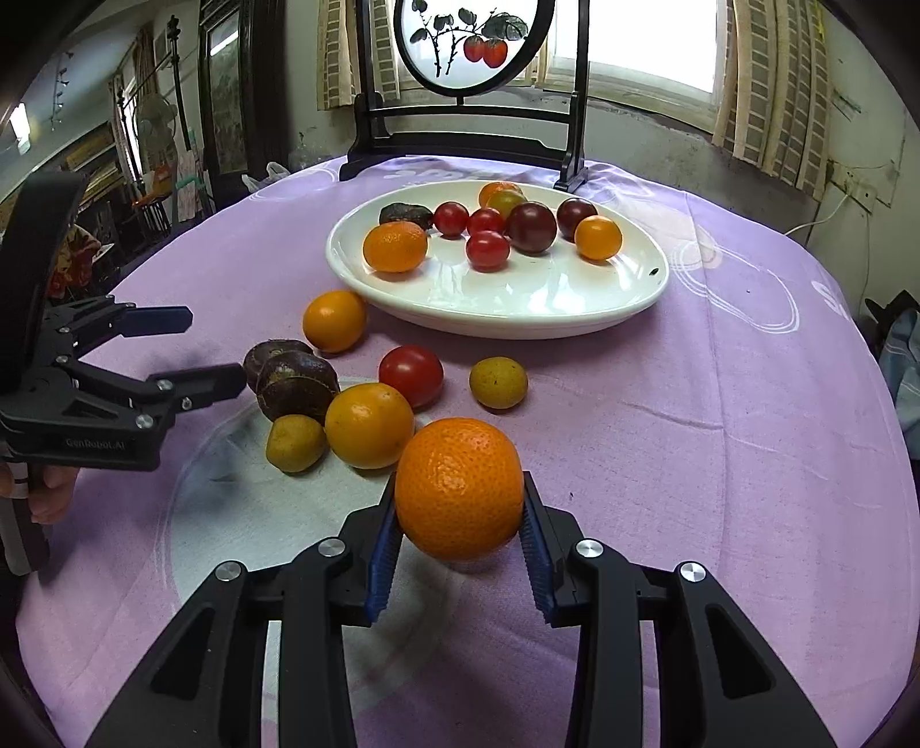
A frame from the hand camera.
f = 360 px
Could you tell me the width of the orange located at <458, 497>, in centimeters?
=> Close to 3.6 centimeters.
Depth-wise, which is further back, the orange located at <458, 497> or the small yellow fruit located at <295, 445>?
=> The small yellow fruit lies farther out.
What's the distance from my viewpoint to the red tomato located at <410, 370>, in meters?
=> Estimated at 0.159 meters.
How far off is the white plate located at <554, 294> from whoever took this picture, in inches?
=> I'd estimate 8.9 inches.
